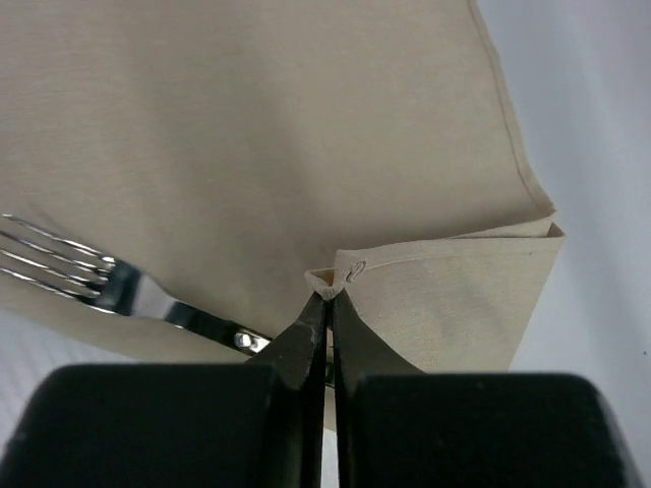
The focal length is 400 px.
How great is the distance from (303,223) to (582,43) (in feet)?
1.08

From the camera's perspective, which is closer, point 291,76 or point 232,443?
point 232,443

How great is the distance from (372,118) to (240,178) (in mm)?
97

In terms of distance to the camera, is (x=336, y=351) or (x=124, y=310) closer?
(x=336, y=351)

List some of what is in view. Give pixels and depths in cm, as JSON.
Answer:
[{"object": "napkin", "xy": [255, 133], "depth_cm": 22.0}, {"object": "fork", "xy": [71, 266], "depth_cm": 17.6}]

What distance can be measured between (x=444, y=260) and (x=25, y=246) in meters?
0.23

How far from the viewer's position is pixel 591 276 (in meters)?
0.33

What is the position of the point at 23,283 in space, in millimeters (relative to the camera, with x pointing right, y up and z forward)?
(-132, -16, 169)

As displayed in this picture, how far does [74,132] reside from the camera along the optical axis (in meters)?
0.18

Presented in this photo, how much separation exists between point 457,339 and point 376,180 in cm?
11.6

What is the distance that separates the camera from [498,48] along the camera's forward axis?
0.31 metres

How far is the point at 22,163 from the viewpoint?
17.3 centimetres

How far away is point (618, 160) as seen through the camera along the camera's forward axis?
365mm

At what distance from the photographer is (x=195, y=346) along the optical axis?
0.19m

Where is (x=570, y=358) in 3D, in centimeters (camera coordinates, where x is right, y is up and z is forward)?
(18.7, -8.8, 30.9)

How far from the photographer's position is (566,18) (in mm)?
355

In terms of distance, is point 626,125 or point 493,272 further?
point 626,125

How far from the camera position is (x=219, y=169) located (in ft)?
0.69
